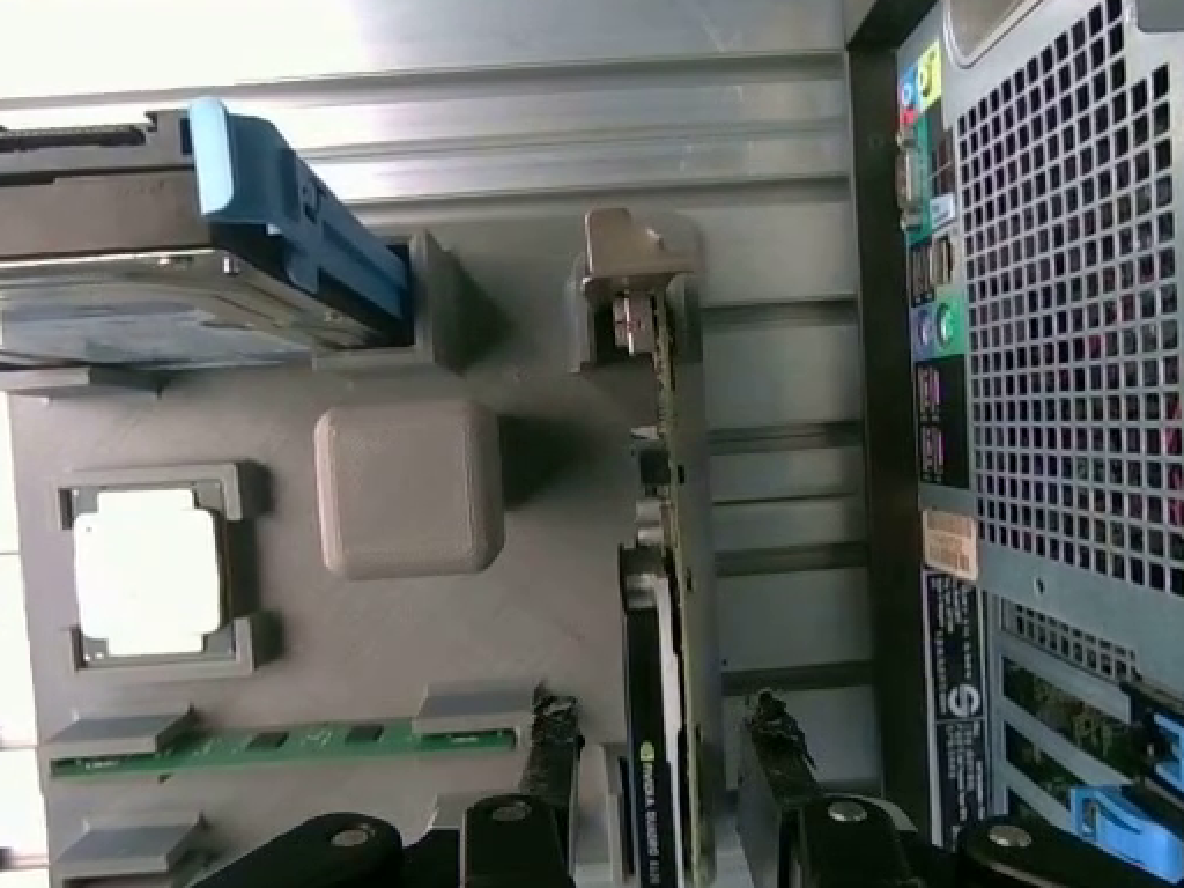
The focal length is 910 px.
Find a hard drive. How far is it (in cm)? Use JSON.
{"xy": [116, 283], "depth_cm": 14.5}
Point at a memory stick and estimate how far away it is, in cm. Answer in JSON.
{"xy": [274, 745], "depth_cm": 27.4}
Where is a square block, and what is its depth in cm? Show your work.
Pixel: (412, 484)
Opposite edges: (319, 495), (503, 483)
Apparent size = √((503 - 319)² + (495 - 483)²) = 184 px
Real size ≈ 3.0 cm
Distance = focal length × real size / apparent size = 910 × 3.0 / 184 = 14.8 cm
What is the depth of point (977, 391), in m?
0.238
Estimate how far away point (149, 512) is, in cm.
27.0
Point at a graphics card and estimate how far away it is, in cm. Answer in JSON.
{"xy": [664, 574], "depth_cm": 21.9}
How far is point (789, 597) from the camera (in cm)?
29.8
